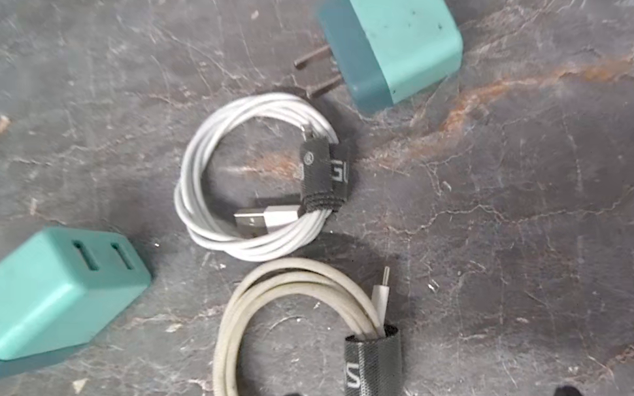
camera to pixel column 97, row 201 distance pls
Roughly 21.4 cm.
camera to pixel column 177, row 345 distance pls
Roughly 19.6 cm.
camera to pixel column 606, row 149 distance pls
Roughly 15.3 cm.
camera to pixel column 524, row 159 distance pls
Roughly 16.2 cm.
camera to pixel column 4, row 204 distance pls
Roughly 22.7 cm.
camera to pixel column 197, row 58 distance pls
Roughly 21.0 cm.
